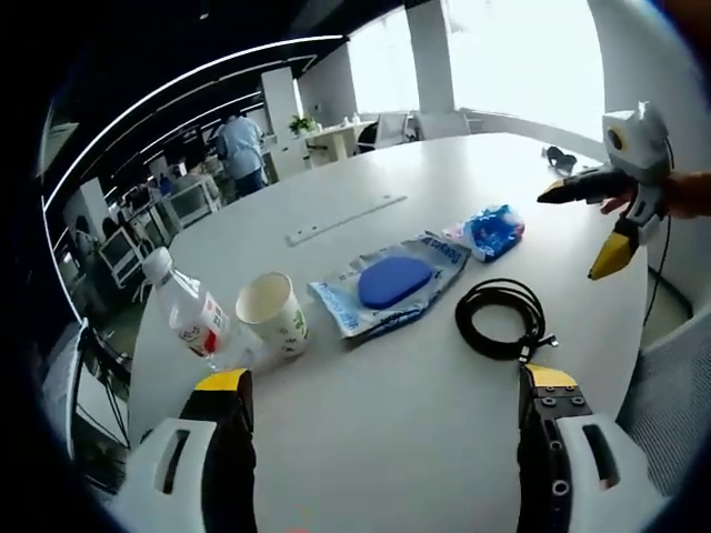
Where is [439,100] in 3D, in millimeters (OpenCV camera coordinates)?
(748, -2121, 2249)

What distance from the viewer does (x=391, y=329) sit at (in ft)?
0.89

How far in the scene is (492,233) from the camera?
37.0cm

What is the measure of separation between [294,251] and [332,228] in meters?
0.10

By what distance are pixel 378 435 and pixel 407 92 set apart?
12.109ft

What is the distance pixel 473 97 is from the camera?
6.198ft

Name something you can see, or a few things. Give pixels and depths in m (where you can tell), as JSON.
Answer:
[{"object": "coiled black cable", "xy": [500, 318]}, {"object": "round white table", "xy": [367, 444], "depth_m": 0.171}, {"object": "tipped plastic bottle", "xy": [189, 313], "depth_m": 0.164}, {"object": "long pale strip", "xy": [344, 218], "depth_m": 0.504}, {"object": "paper cup", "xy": [274, 311]}, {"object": "small blue packet", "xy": [489, 230], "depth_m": 0.372}]

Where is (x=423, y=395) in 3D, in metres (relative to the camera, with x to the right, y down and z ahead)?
(0.044, 0.118, 0.202)

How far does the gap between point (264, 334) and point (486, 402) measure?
22.6cm

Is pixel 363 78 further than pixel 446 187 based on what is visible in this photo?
Yes

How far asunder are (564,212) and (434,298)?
44.5cm

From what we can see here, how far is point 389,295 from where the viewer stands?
0.964ft

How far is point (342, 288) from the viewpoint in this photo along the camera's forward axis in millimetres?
316

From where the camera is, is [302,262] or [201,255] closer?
[302,262]

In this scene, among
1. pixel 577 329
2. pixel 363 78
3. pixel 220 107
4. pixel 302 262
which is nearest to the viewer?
pixel 577 329

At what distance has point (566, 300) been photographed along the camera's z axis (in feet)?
0.82

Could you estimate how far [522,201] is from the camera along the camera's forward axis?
0.48 metres

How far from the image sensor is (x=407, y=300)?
296mm
